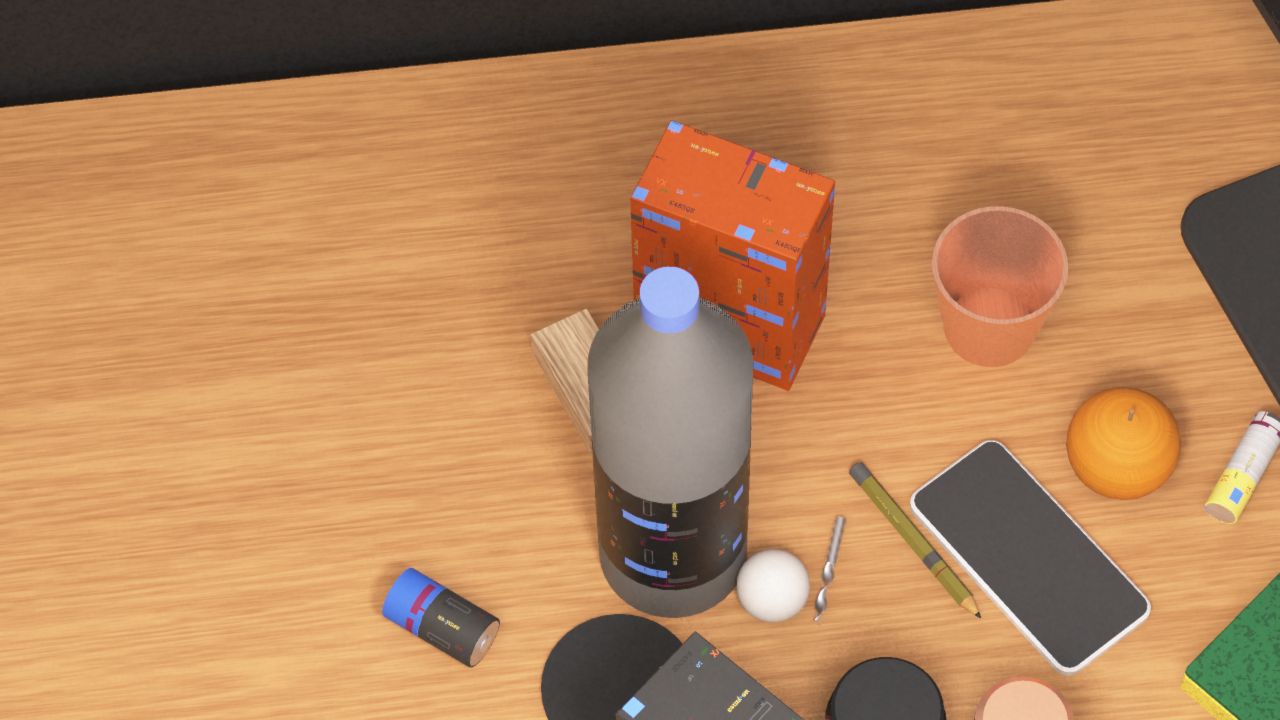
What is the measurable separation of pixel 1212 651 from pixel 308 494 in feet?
1.774

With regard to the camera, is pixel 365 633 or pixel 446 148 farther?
pixel 446 148

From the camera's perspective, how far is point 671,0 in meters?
2.055

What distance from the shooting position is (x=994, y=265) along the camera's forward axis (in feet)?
6.399

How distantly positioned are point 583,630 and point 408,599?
105 mm

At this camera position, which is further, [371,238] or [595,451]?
[371,238]

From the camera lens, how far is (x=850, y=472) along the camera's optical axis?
1.906m

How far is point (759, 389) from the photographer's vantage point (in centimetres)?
194.1

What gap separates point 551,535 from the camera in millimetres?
1897

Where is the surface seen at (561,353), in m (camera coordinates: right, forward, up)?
(-0.047, 1.927, 0.004)

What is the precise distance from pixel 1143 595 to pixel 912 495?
14.8 centimetres

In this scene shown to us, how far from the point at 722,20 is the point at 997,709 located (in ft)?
1.893

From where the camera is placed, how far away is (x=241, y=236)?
1.998 meters

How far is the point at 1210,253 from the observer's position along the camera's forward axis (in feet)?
6.464

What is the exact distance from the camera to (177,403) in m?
1.943

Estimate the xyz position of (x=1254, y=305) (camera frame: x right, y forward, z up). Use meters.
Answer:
(0.376, 1.952, 0.033)

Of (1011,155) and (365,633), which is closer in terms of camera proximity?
(365,633)
